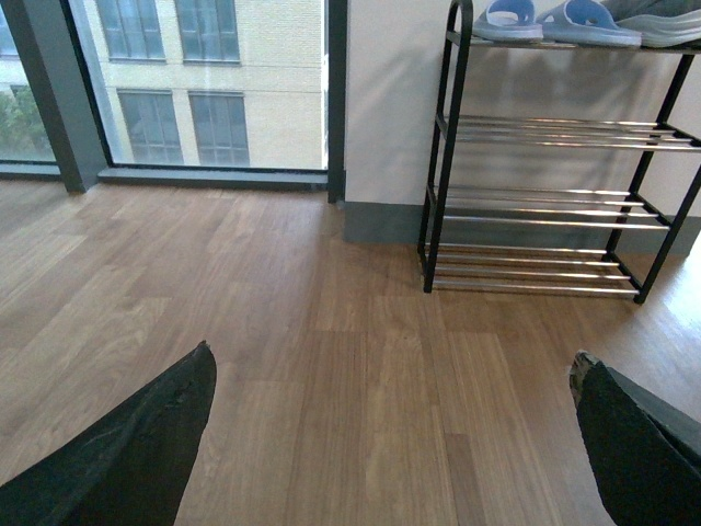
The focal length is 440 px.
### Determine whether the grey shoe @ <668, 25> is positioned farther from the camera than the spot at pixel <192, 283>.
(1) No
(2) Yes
1

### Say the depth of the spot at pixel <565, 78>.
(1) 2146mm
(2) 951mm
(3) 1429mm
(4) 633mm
2

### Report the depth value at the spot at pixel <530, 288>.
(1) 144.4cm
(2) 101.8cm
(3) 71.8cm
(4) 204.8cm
2

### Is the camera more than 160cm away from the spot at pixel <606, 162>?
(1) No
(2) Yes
1

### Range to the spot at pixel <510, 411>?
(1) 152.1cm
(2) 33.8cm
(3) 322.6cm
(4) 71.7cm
4

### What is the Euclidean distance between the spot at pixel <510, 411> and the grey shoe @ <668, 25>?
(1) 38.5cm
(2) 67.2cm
2

